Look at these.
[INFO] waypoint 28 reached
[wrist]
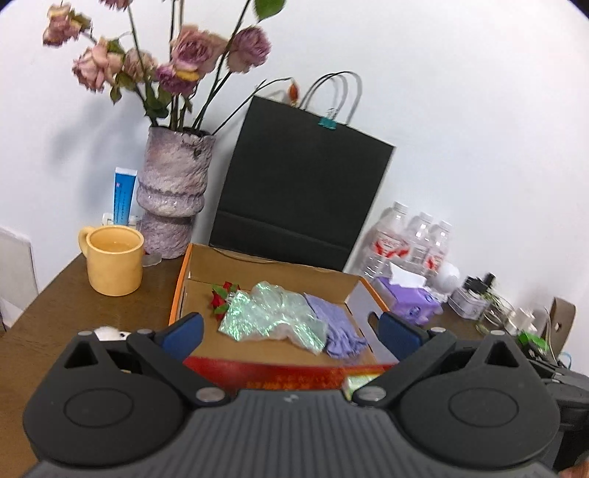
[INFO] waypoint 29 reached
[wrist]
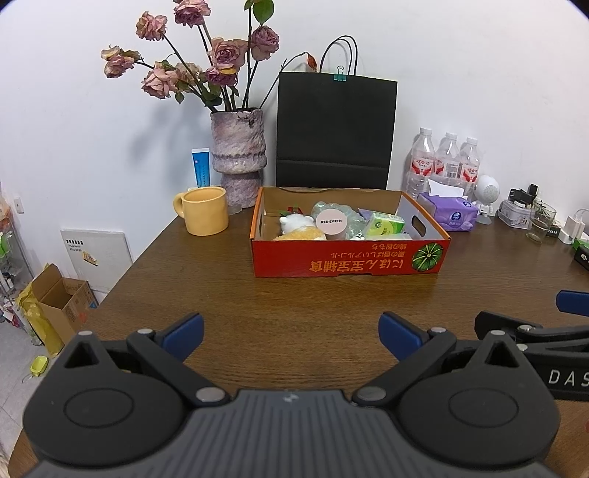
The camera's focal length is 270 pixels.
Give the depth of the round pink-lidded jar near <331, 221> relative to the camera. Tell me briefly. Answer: It's roughly 47.4 cm from the lens.
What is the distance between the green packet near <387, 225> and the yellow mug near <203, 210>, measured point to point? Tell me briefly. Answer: It's about 34.4 cm.
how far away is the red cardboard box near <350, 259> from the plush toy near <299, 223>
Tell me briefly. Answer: Around 11.1 cm.
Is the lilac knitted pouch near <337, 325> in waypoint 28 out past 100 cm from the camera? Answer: no
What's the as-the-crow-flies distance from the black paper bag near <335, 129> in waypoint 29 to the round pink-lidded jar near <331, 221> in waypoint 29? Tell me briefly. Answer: Approximately 21.6 cm.
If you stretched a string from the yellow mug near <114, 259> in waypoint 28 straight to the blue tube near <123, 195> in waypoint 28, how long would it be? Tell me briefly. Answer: About 17.6 cm, straight-line.
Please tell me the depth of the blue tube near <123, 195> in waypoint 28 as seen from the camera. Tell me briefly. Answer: Somewhere near 43.8 cm.
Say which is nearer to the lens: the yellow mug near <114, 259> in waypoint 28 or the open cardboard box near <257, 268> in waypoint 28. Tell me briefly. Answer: The yellow mug, by the look of it.
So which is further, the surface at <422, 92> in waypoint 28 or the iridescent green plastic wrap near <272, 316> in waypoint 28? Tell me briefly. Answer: The surface at <422, 92> in waypoint 28 is farther.
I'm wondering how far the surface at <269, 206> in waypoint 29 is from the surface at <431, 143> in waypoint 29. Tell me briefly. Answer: Just about 43.7 cm.
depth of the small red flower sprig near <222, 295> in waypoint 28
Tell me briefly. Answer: Around 38.1 cm.
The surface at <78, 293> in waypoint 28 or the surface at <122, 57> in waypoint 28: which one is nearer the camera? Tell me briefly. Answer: The surface at <122, 57> in waypoint 28 is nearer the lens.
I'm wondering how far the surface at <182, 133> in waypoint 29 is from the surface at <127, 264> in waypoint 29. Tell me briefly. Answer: Roughly 58.1 cm.
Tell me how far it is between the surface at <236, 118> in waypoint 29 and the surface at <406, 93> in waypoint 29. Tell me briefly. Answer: It comes to 42.5 cm.
